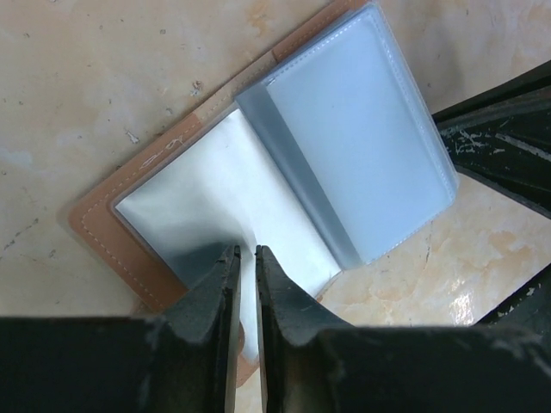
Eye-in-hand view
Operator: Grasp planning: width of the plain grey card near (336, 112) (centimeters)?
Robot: ~6.7 cm
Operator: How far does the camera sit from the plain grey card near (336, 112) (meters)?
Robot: ~0.148 m
